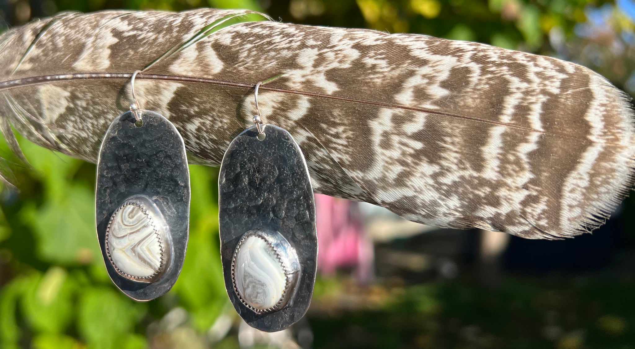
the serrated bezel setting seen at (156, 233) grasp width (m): 0.015
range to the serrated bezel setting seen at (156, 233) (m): 0.149
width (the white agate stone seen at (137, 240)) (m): 0.013
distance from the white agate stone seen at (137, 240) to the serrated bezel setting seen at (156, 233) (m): 0.005
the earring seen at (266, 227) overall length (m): 0.052
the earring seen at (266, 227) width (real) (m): 0.020
